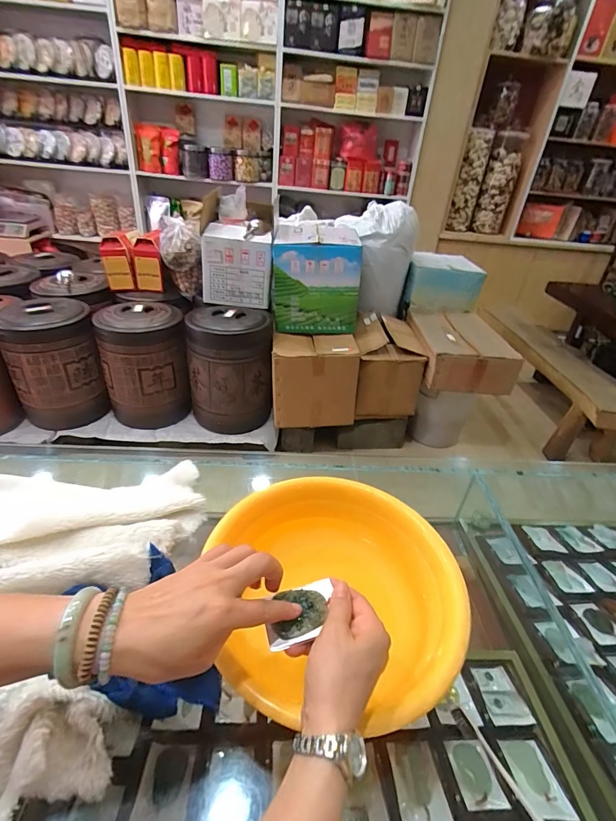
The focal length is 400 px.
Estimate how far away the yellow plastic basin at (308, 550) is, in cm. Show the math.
Edge pixels: (219, 655), (467, 654)
Actual size ≈ 28.9 cm
Size in pixels = sqrt((467 - 219)^2 + (655 - 654)^2) = 248 px
Distance from the camera = focal length * actual size / size in pixels = 400 * 28.9 / 248 = 46.6 cm
